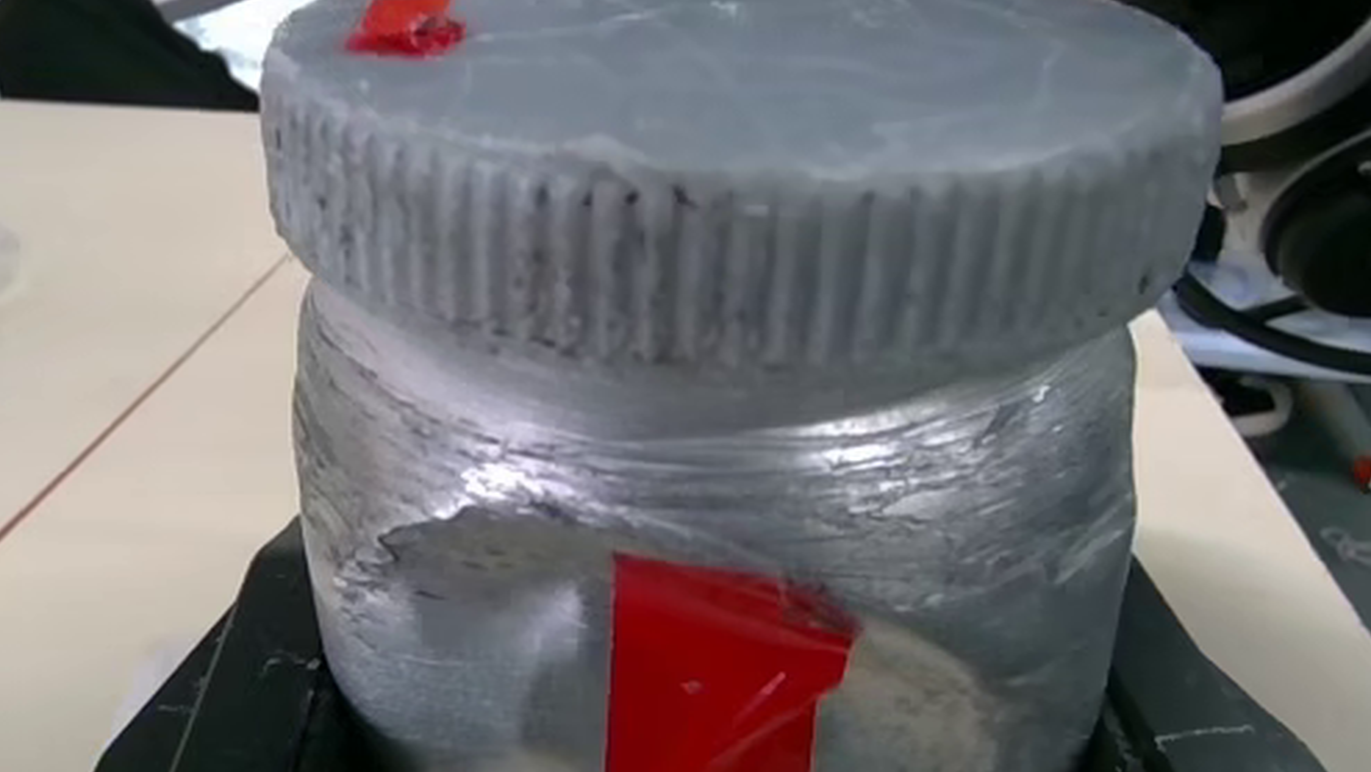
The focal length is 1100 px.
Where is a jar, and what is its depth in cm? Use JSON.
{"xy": [725, 703], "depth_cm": 5.6}
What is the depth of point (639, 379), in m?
0.052
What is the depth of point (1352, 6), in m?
0.211
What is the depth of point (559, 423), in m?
0.054
